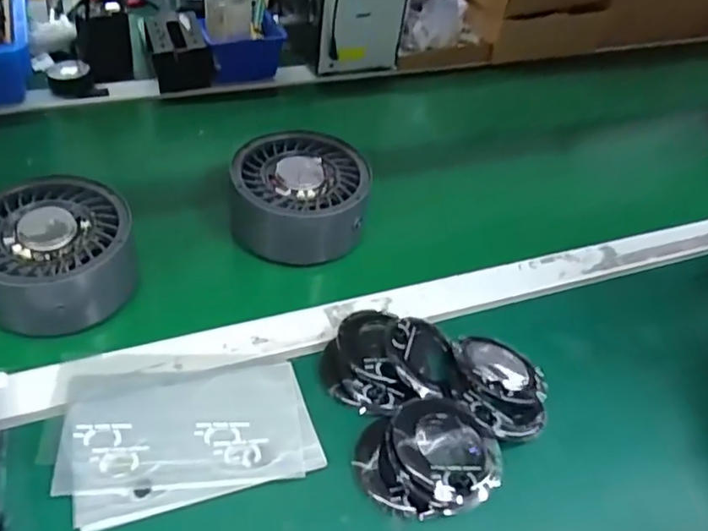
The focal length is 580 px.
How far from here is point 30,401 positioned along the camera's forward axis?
41.4 centimetres

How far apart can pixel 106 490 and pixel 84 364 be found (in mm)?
111

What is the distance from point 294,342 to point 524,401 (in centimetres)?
19.7

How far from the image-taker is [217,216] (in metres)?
0.599

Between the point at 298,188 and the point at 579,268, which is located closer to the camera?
the point at 298,188

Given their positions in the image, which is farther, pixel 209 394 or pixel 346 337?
pixel 346 337

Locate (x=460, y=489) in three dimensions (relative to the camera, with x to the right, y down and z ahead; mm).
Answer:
(72, 156, 408)

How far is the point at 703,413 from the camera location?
1.844ft

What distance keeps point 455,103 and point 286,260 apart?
1.897 ft

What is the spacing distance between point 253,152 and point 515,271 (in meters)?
0.297

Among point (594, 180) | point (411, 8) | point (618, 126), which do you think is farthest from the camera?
point (618, 126)

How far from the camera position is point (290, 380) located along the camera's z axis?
471 millimetres

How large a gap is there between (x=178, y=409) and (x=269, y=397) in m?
0.071

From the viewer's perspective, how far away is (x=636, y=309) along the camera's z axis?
604 mm

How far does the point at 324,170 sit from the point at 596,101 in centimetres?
94.7

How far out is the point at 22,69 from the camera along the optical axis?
2.292ft

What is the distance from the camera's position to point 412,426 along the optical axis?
0.429 metres

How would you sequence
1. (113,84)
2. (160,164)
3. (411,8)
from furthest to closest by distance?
1. (411,8)
2. (160,164)
3. (113,84)

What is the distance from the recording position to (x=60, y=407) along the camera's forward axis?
0.416 metres

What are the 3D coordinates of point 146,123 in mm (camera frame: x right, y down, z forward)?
(-303, -206, 813)

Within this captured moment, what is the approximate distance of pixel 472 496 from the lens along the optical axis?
0.410m

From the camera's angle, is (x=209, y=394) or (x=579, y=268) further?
(x=579, y=268)

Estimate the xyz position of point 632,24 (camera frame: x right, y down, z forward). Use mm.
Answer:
(488, -426, 1088)
